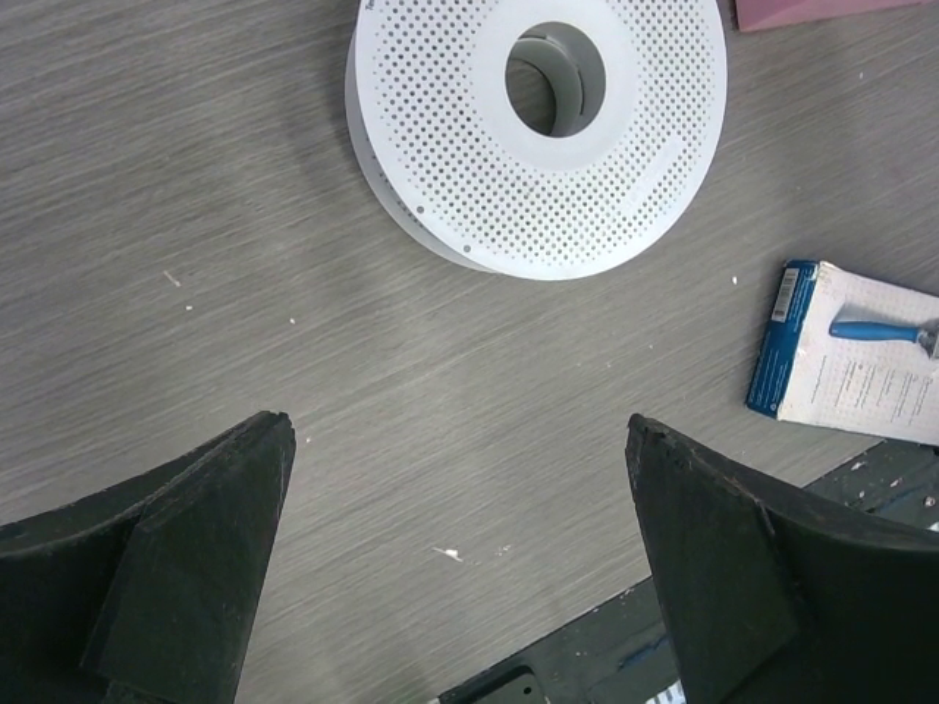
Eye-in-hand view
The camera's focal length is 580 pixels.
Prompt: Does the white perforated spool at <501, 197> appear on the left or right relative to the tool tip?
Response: Right.

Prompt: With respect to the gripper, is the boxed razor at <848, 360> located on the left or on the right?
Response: Right.

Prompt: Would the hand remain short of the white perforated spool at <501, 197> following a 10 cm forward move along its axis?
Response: Yep.

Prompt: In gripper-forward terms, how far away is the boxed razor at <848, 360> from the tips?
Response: 17.7 cm.

